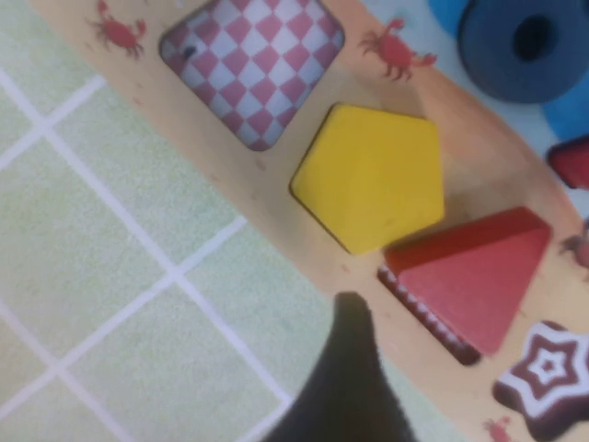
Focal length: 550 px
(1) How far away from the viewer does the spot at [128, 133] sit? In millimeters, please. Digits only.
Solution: 134
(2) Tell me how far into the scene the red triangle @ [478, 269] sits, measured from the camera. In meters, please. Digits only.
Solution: 0.137
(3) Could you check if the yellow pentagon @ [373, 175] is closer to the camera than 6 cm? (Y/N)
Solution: N
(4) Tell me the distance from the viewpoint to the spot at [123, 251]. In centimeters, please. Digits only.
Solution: 14.0
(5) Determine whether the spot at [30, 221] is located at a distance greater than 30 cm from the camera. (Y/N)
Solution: N
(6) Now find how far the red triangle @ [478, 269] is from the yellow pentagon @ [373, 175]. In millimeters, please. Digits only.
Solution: 35
